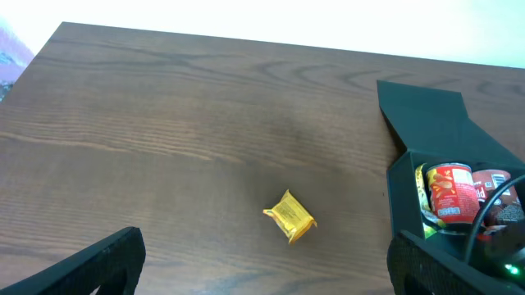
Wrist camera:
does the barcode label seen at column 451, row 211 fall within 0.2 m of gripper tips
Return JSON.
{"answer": false}
